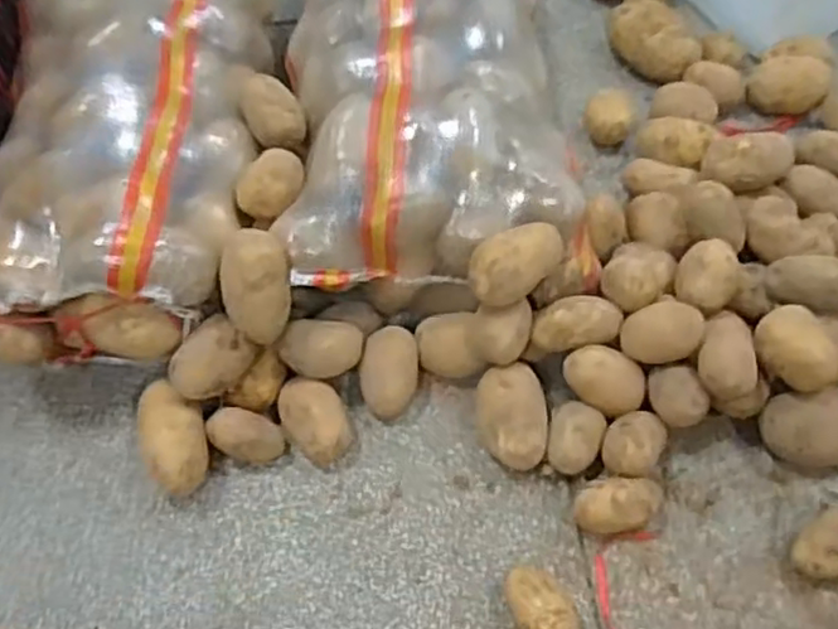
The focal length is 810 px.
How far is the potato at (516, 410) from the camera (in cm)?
84.4
